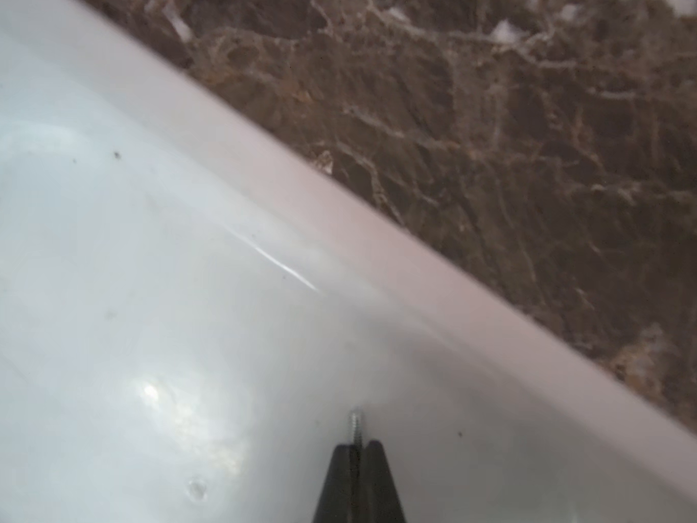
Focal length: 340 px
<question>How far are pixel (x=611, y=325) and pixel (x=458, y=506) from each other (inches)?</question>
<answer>About 3 inches</answer>
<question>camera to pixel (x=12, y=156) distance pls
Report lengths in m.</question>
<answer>About 0.10 metres</answer>
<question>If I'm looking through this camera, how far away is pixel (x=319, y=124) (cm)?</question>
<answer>About 10 centimetres</answer>
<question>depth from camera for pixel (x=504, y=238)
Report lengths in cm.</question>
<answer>About 10 centimetres</answer>
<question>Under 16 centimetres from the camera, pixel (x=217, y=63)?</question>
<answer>Yes</answer>
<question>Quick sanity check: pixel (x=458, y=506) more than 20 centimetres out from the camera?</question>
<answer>No</answer>
